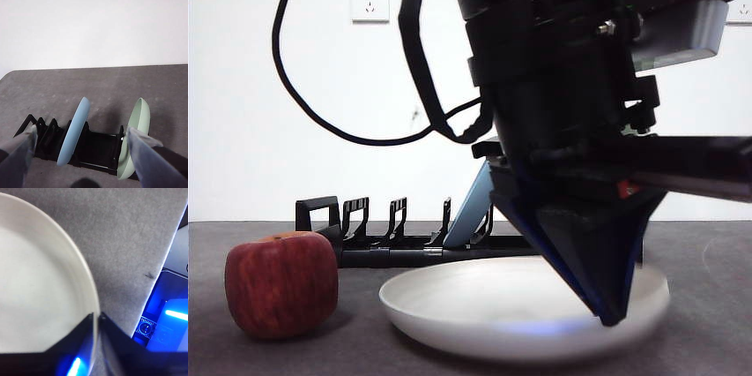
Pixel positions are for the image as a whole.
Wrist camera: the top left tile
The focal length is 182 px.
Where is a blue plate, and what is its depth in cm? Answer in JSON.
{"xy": [73, 131], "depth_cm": 41.2}
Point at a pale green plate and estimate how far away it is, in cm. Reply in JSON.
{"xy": [144, 118], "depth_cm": 36.9}
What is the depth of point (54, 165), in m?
0.56
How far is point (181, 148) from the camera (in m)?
0.48
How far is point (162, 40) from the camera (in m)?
0.69
